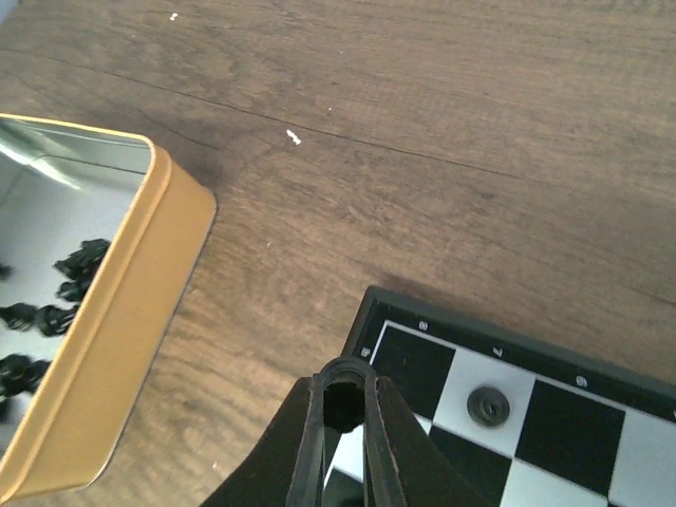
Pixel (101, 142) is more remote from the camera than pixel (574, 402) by 3.3 in.
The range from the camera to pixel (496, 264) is 7.7 in.
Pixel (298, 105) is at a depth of 10.5 in.
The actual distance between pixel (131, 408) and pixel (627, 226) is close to 10.4 in.
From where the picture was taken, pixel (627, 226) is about 7.4 in away.
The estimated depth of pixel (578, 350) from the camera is 6.9 in.
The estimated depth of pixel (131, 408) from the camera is 8.7 in.
